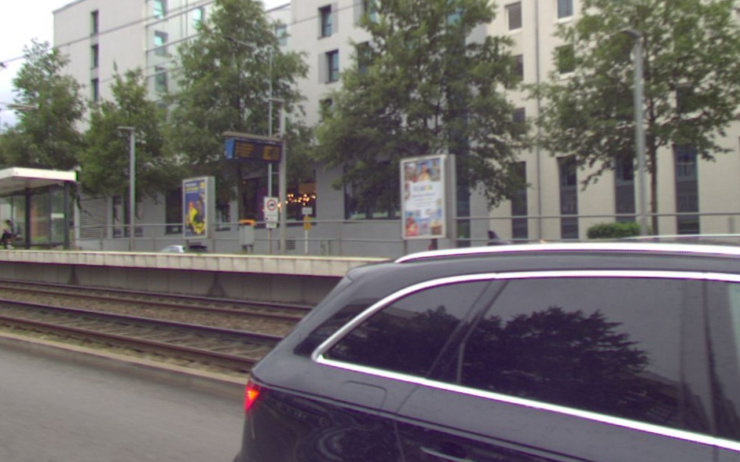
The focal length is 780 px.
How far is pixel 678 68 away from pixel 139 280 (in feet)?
63.5

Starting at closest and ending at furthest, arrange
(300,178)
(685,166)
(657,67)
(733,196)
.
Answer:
(657,67), (733,196), (685,166), (300,178)

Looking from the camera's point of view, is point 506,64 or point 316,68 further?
point 316,68

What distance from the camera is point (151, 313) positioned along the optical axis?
16.8 metres

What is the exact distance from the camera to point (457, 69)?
33963mm

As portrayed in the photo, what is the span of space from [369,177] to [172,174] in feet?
68.4

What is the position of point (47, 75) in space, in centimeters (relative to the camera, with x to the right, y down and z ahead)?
(-2460, -1161, 6112)

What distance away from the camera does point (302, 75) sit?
44.8m

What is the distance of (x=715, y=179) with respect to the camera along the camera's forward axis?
32198mm

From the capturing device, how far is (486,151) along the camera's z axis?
33909 millimetres

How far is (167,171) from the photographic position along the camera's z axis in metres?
51.7

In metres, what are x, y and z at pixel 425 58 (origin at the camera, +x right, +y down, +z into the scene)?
(2.23, -6.69, 31.08)

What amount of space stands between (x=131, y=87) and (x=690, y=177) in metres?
35.1

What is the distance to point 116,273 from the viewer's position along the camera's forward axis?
2503 centimetres

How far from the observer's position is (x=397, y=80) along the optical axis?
102 feet

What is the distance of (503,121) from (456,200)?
15539 mm

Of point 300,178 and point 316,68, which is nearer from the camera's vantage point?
point 300,178

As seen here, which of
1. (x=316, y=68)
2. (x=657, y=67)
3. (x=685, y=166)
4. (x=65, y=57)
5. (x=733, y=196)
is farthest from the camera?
(x=65, y=57)

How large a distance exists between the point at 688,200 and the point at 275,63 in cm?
2171

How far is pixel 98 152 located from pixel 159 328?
3985 centimetres

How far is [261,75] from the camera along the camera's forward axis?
135 ft

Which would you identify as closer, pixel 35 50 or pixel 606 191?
pixel 606 191

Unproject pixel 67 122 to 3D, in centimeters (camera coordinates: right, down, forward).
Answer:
(-2234, -791, 5927)
